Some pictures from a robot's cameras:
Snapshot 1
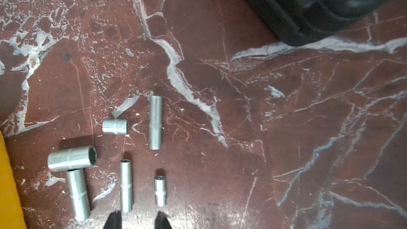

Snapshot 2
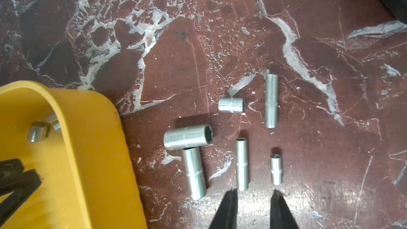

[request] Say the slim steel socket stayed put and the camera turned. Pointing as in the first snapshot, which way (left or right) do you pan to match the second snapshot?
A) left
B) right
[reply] A) left
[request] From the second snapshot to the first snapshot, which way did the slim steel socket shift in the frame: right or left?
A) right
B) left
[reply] B) left
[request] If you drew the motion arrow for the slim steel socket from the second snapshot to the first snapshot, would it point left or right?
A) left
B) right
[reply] A) left
